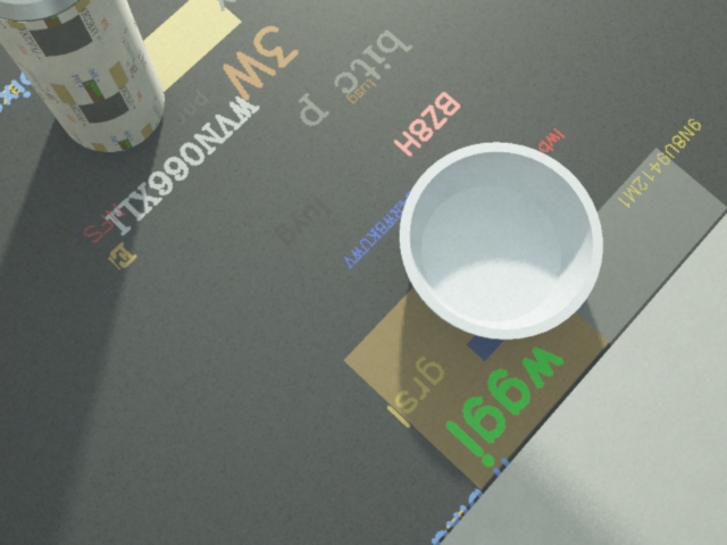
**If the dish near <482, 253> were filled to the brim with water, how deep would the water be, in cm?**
2.6

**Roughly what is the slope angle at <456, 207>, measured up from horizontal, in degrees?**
0

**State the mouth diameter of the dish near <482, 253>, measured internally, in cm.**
8.5

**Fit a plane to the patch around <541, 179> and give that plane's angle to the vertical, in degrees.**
17

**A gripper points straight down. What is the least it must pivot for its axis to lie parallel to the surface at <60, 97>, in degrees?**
0

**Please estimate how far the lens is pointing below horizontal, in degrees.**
76

